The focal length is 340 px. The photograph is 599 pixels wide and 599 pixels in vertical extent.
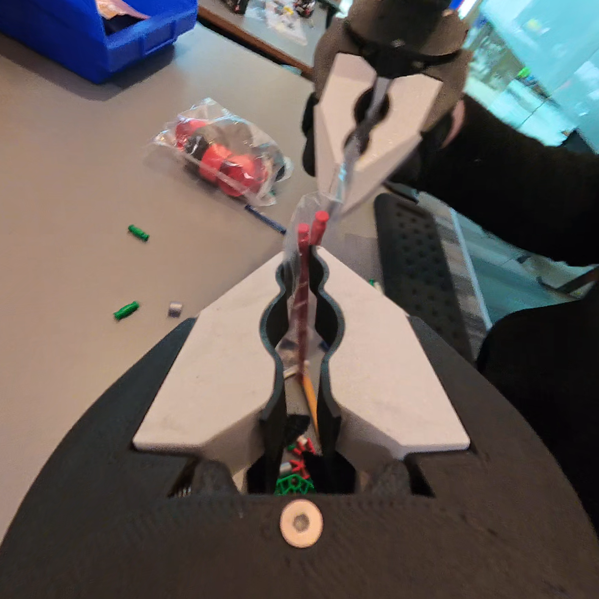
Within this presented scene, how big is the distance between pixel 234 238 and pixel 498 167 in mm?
263

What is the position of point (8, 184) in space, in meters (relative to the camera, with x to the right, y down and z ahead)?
(-0.230, -0.091, 0.271)

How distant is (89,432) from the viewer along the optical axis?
0.067 m

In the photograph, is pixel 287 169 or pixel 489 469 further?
pixel 287 169

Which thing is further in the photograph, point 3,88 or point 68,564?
point 3,88

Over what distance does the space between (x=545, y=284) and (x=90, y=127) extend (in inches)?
130.09

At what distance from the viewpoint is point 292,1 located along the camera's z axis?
1795mm

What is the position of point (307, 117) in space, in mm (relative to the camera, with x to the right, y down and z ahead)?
(6, -123, 226)

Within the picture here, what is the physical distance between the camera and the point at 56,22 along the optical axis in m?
0.322

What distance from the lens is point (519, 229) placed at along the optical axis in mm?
357

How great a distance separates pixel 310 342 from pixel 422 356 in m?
0.234

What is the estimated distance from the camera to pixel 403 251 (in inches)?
16.31

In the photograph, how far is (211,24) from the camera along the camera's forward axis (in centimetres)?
138.0

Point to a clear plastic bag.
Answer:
[309,232]

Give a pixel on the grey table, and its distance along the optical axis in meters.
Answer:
(8, 188), 0.269 meters

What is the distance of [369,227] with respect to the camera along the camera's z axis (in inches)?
17.58

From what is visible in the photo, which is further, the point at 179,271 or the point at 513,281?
the point at 513,281

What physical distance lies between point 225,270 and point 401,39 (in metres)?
0.217

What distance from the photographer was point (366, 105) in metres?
0.195
